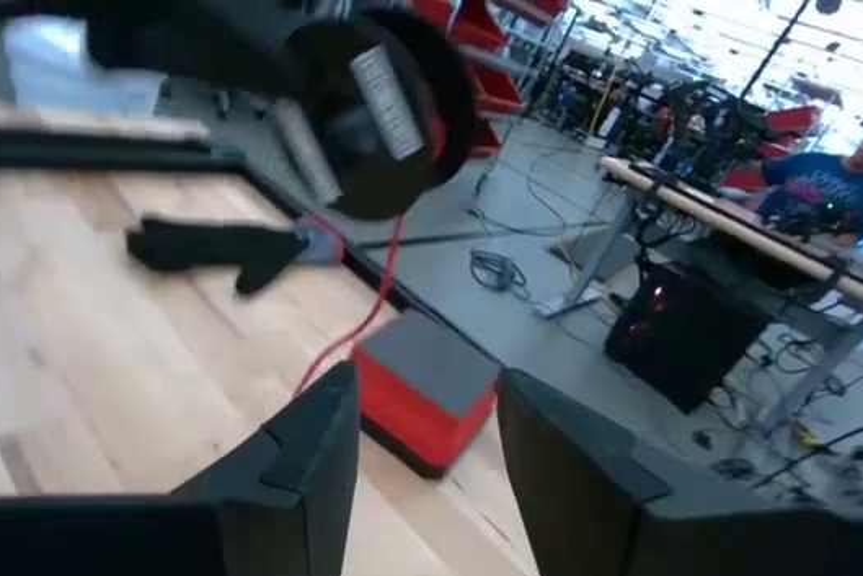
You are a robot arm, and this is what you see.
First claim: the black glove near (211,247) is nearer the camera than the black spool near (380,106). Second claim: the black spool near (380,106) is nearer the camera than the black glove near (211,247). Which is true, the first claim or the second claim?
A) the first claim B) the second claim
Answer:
B) the second claim
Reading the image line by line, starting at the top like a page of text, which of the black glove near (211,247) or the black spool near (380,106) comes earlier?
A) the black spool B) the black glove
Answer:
A) the black spool
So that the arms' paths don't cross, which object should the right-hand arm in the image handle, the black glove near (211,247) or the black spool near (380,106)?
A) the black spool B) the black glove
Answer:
A) the black spool
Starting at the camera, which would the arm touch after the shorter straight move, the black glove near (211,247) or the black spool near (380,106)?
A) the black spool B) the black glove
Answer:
A) the black spool
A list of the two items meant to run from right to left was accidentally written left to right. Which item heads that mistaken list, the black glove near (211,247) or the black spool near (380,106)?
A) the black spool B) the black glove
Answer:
B) the black glove
